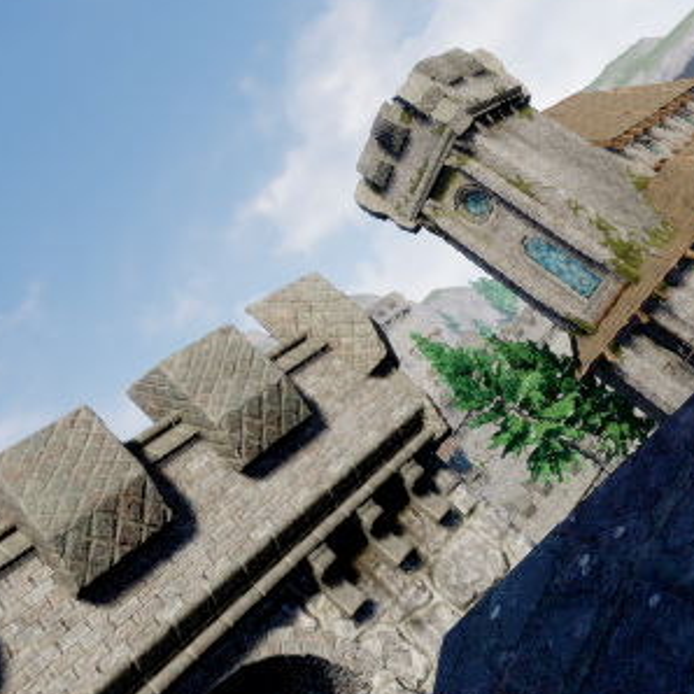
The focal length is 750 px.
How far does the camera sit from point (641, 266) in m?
32.8

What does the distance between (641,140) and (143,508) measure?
124 ft

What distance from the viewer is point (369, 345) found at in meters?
11.6

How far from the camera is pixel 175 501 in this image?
923 centimetres

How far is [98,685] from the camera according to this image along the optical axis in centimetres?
763

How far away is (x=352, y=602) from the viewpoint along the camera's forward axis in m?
9.52

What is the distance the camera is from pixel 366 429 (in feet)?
35.9

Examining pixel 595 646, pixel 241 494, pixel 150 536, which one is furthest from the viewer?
pixel 241 494

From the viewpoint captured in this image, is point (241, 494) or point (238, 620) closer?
point (238, 620)

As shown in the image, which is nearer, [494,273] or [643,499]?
[643,499]

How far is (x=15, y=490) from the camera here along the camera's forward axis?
8.10 metres

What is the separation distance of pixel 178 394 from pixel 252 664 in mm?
3372

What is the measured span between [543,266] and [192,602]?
2993cm

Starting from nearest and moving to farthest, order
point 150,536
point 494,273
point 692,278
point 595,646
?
1. point 595,646
2. point 150,536
3. point 692,278
4. point 494,273

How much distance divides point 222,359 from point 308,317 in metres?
2.06

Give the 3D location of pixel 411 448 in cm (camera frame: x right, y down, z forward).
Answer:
(87, 142, 1106)

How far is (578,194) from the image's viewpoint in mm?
33741

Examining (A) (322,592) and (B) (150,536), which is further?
(A) (322,592)

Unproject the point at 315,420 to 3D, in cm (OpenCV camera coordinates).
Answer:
(-50, 101, 1074)

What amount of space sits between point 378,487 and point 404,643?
1942 mm

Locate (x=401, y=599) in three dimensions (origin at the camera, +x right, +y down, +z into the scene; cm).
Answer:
(64, 319, 996)

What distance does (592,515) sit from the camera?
1230 mm

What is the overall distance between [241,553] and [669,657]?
340 inches
